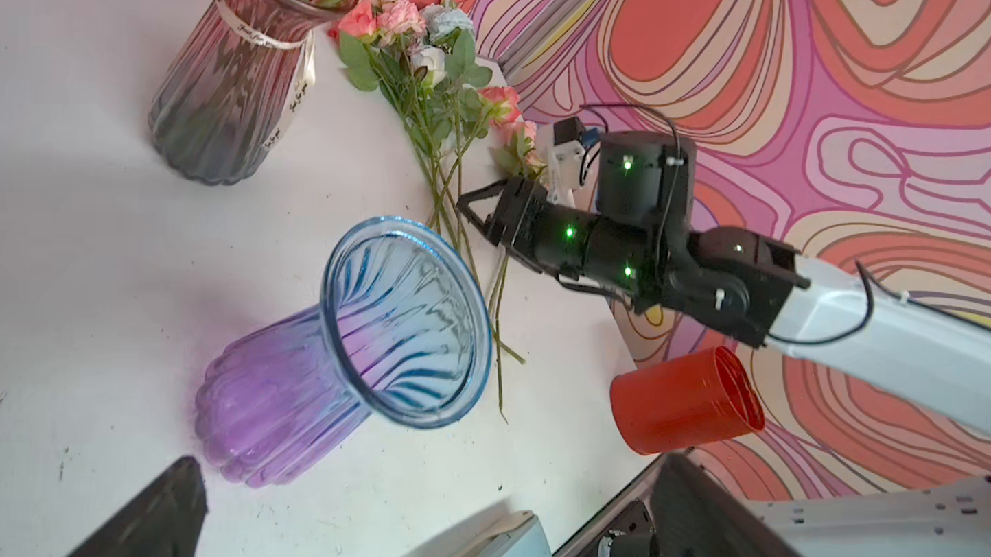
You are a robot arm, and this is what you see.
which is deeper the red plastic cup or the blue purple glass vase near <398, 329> The red plastic cup.
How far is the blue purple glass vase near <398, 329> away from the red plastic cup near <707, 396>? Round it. 0.49 m.
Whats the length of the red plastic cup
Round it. 0.18 m.
